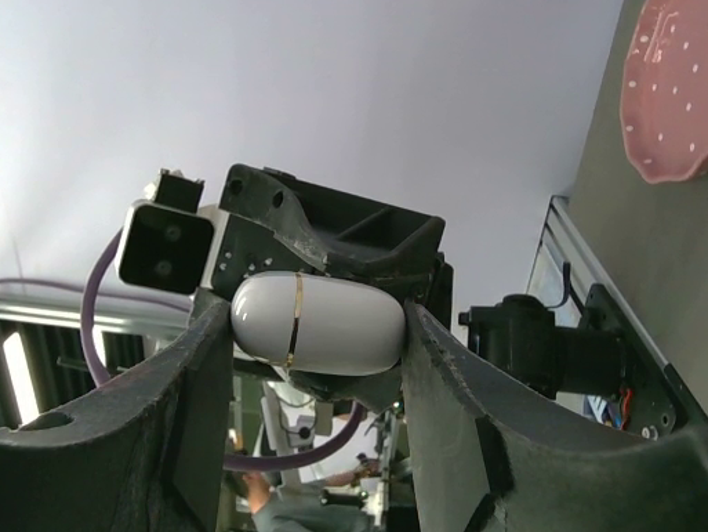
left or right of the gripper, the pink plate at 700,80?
Right.
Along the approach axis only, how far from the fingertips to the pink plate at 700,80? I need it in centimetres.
I'd say 28.4cm.
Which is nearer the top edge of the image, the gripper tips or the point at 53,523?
The gripper tips are closer to the top edge than the point at 53,523.
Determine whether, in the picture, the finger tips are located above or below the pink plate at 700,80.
In the picture, the finger tips are below the pink plate at 700,80.
